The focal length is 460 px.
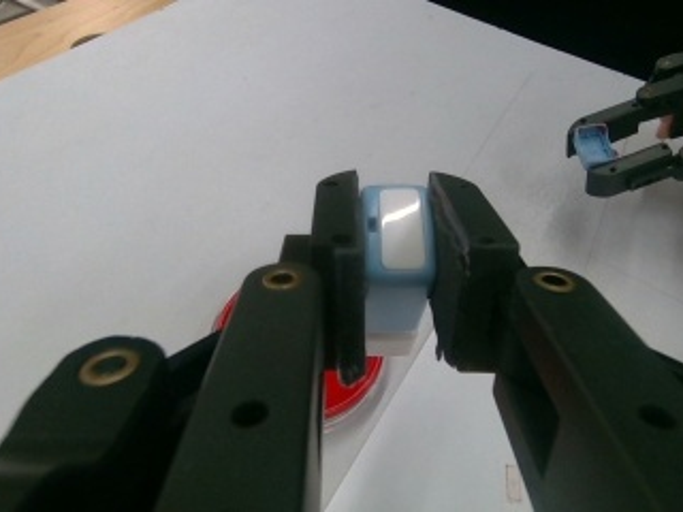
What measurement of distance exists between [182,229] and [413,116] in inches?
7.62

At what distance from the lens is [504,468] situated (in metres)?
0.194

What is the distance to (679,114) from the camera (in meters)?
0.258

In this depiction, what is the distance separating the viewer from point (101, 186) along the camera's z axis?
27.2 centimetres

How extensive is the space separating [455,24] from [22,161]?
0.389 m

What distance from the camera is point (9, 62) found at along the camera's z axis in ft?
1.187

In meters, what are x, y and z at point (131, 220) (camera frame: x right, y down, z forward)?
(-0.116, -0.019, 0.258)

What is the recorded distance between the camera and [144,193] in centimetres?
27.2

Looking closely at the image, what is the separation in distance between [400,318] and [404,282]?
15mm

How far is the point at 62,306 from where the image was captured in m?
0.221

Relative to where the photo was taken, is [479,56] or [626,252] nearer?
[626,252]

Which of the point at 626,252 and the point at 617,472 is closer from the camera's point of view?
the point at 617,472

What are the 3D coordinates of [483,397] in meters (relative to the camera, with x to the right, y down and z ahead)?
(0.066, 0.066, 0.213)

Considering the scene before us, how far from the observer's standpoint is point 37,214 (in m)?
0.254

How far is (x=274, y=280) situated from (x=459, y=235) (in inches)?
1.40

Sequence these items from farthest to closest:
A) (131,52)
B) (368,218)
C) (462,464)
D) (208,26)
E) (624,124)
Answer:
(208,26) > (131,52) > (624,124) > (462,464) > (368,218)

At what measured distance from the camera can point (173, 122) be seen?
1.038ft

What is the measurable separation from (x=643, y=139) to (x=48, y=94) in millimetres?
436

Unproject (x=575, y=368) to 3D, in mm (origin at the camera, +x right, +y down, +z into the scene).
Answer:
(30, 15, 59)

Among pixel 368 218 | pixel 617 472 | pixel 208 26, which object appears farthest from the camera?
pixel 208 26

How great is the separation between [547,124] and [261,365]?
14.41 inches

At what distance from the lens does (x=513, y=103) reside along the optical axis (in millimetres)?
375

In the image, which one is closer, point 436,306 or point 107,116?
point 436,306
